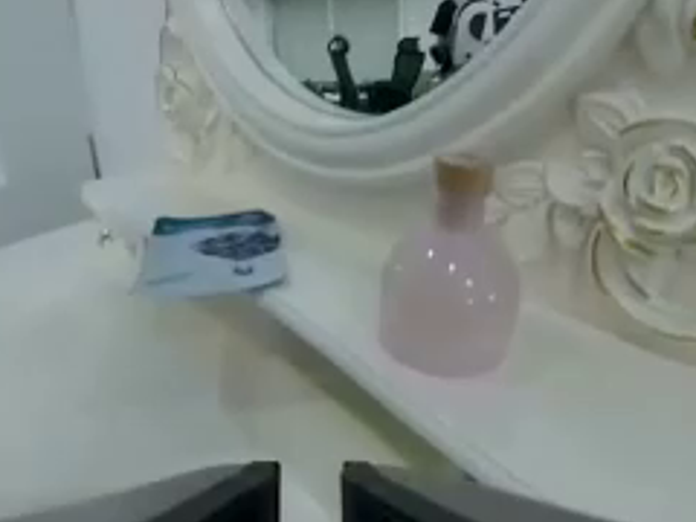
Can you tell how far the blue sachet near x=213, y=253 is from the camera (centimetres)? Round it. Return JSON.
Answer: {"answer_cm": 35}
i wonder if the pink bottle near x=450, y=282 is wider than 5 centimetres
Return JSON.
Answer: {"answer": true}
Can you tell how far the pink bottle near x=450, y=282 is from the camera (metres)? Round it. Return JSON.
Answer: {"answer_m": 0.21}
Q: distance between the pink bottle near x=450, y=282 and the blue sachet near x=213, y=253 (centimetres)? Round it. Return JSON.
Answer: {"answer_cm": 20}
